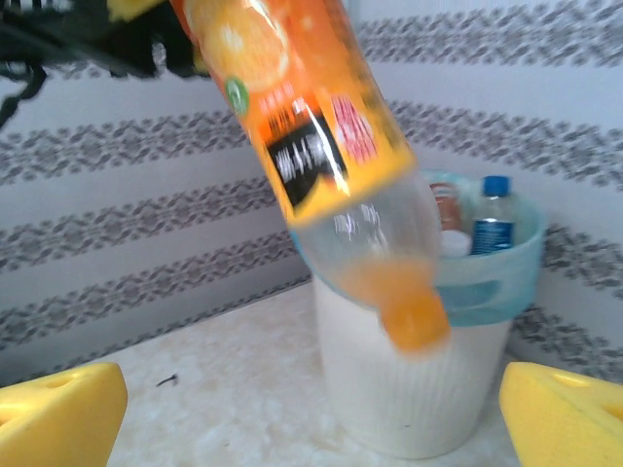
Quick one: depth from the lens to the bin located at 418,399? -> It's 16.4 in away.
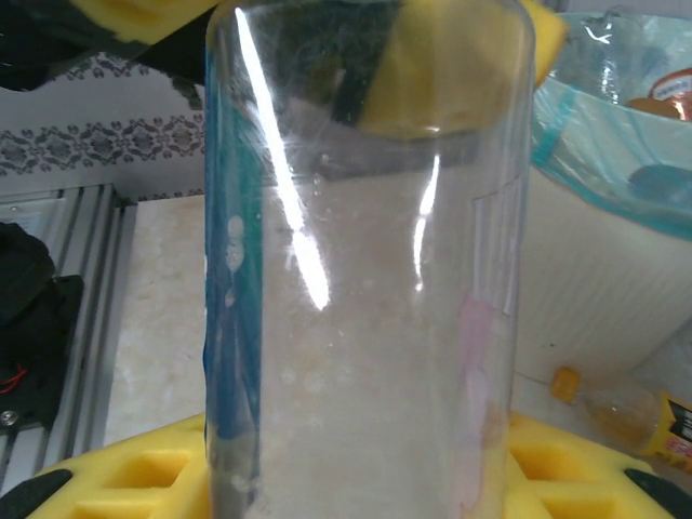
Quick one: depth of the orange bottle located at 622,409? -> It's 15.2 in away.
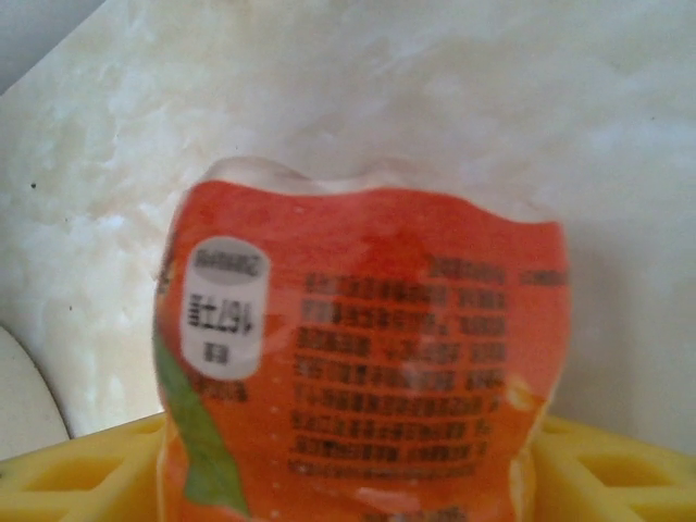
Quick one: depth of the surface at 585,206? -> It's 3.4 in away.
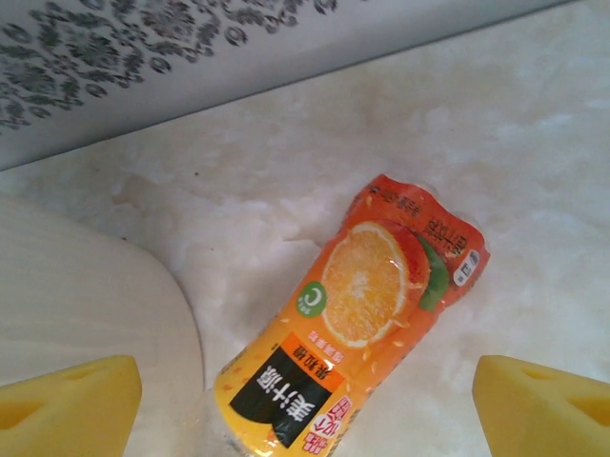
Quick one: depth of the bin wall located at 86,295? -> It's 6.3 in away.
